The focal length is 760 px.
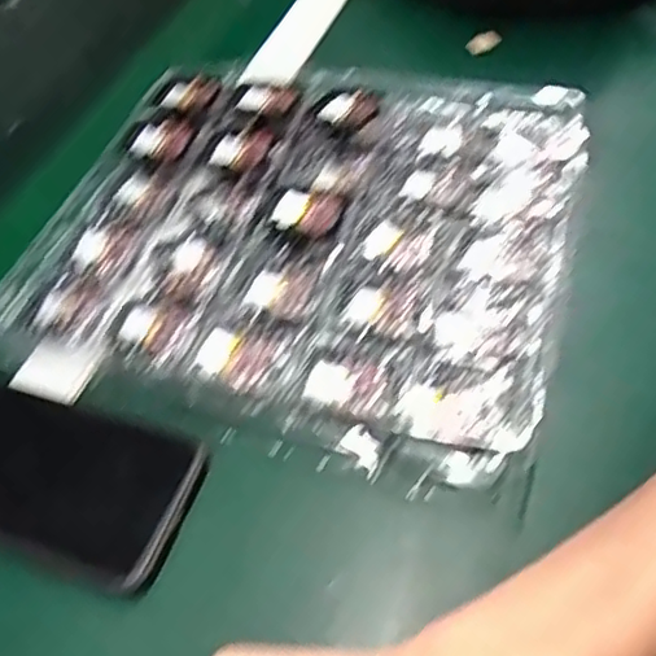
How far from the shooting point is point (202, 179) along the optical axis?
1.541 feet

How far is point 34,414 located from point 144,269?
105 mm

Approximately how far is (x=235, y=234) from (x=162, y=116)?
13.0 centimetres

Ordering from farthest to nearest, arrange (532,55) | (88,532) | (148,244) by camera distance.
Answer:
(532,55) > (148,244) > (88,532)

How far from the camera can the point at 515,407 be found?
0.346m

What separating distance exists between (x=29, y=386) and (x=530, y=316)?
258 mm

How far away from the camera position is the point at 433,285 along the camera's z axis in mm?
404

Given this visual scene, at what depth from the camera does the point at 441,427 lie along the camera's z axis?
0.356m

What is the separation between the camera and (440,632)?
275 millimetres

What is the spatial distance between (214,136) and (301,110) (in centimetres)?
5.9

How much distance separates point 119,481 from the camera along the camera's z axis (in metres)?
0.356

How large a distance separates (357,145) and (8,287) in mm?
224

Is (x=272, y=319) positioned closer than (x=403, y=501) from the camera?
No

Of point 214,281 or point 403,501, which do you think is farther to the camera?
point 214,281

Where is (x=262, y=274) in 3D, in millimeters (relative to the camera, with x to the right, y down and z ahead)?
(-37, -30, 423)

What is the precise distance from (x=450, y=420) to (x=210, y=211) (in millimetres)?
196

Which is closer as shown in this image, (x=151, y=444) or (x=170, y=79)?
(x=151, y=444)

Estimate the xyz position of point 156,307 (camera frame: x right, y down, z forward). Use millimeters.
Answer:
(-93, -11, 409)

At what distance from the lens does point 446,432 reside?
1.159 ft

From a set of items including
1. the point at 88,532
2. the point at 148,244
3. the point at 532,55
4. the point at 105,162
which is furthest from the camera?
the point at 532,55

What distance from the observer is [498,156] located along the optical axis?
474 mm

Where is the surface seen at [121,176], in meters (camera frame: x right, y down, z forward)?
(-0.131, -0.096, 0.478)

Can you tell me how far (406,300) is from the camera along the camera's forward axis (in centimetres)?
39.5
